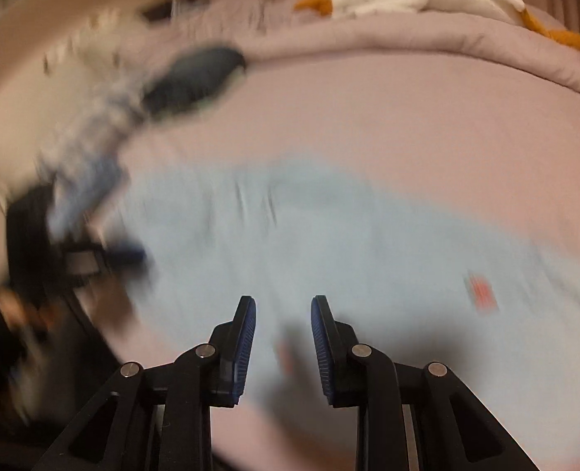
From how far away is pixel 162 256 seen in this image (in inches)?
9.92

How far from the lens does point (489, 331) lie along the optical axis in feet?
0.43

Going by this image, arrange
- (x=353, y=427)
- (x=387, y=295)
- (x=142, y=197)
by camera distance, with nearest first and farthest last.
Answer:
(x=353, y=427) < (x=387, y=295) < (x=142, y=197)

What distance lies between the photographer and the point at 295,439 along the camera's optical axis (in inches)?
5.00

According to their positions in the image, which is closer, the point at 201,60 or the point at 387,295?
the point at 387,295

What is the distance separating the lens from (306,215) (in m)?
0.23

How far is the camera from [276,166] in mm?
279

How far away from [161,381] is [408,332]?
0.15 metres

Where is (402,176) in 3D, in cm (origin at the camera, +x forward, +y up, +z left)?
(22.4, 5.7, -10.9)

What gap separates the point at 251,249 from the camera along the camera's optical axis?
22.8 cm

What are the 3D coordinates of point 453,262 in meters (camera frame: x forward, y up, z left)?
(0.168, -0.021, -0.127)

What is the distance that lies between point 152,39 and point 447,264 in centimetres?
73.4

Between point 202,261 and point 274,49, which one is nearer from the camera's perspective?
point 202,261

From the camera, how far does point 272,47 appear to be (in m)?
0.41

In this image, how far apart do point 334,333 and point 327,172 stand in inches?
7.62

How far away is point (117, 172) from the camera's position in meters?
0.40

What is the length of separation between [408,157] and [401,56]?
0.762 feet

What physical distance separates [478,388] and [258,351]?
162mm

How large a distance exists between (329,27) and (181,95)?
0.30 metres

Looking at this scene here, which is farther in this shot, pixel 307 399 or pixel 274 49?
pixel 274 49

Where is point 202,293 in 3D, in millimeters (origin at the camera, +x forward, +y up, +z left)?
(216, -52, 79)

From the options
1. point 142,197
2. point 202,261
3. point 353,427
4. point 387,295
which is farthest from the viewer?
point 142,197

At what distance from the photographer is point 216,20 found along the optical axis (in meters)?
0.50
